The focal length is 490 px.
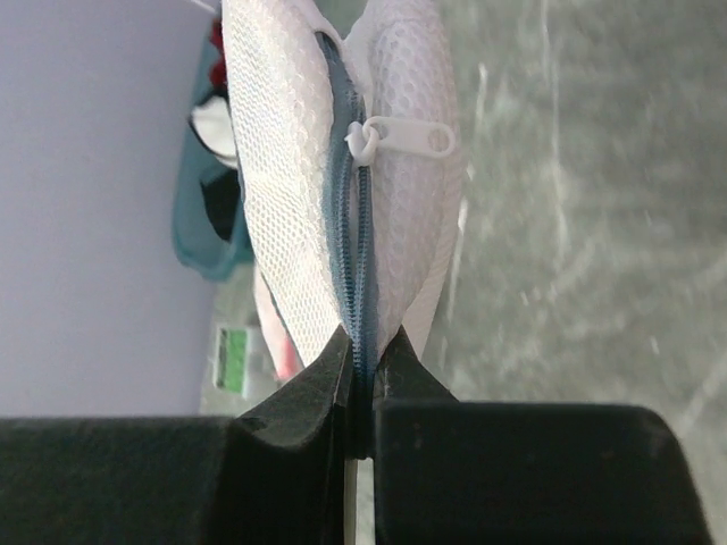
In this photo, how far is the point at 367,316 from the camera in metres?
0.117

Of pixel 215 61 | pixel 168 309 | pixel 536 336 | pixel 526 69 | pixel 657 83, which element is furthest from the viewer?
pixel 168 309

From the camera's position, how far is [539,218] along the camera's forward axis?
34.1cm

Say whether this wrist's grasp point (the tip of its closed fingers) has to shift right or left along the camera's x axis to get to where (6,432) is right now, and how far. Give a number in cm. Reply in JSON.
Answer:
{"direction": "left", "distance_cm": 2.8}

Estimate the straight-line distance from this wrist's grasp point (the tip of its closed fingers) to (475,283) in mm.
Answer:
247

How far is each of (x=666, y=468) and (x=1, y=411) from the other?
83.1 cm

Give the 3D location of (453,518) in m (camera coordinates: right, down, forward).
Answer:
(0.005, 0.015, 0.029)

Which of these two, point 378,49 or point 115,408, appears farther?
point 115,408

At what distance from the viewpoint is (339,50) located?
0.428ft

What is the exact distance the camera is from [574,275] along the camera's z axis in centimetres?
31.6

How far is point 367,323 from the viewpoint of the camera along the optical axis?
0.116 meters

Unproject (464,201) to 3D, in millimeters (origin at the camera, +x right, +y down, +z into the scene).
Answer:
(83, -58, 401)

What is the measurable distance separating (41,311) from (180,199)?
0.773 ft

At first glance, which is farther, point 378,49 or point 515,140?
point 515,140

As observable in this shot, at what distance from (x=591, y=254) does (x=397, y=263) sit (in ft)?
0.761

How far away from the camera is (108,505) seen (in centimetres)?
3.1

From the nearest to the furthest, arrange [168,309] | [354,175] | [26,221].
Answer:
[354,175]
[26,221]
[168,309]

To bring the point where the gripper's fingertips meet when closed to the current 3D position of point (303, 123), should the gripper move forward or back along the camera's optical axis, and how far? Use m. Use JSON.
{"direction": "back", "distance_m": 0.019}

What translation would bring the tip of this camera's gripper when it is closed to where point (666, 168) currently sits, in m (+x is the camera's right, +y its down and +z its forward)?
(0.173, -0.079, 0.126)

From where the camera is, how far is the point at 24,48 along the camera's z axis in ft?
2.128

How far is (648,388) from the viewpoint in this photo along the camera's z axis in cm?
27.2

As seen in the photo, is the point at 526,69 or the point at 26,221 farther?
the point at 26,221

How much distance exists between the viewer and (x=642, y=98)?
29.1cm

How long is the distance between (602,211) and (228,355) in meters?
0.480

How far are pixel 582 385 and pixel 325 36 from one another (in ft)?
0.863

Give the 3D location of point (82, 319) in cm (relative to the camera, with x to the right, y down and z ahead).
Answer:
(-39.6, 6.6, 71.9)

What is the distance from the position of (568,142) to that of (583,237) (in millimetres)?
68
